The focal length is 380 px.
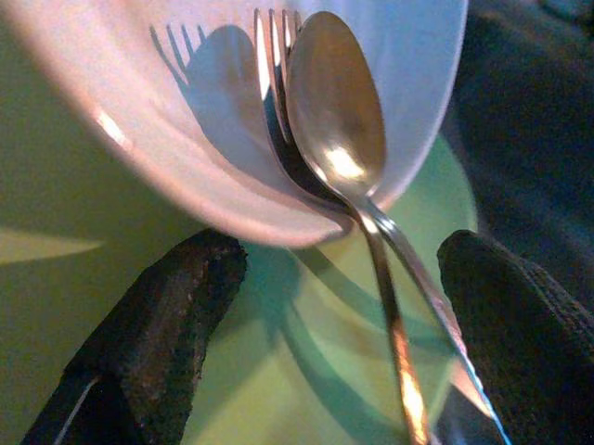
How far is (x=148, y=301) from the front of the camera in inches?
2.65

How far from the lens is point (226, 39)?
11.0 cm

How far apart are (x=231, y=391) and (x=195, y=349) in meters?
0.022

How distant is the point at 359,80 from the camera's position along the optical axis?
0.120 m

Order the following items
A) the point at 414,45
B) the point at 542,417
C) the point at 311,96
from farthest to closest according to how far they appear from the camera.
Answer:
the point at 414,45 → the point at 311,96 → the point at 542,417

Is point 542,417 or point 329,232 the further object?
point 329,232

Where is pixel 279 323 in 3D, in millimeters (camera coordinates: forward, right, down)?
(106, -5, 28)

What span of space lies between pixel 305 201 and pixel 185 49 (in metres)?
0.052

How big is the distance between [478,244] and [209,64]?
0.085 meters

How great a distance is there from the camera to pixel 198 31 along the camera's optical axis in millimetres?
103

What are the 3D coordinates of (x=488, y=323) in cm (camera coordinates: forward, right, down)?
(8.2, 4.1, 2.1)

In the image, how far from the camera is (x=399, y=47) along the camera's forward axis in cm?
14.6

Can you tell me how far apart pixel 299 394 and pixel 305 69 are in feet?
0.300

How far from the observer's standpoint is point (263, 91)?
4.34 inches

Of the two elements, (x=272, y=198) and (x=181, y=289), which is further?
(x=272, y=198)

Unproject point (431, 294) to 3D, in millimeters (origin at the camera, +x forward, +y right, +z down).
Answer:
(113, 40, 21)

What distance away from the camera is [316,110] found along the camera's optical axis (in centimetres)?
11.2

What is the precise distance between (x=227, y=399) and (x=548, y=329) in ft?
0.229

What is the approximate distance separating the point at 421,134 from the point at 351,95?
39 mm

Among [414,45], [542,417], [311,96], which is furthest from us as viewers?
[414,45]

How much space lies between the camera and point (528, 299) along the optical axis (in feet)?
0.232

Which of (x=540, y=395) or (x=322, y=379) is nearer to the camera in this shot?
(x=540, y=395)

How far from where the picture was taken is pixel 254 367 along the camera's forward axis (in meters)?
0.096
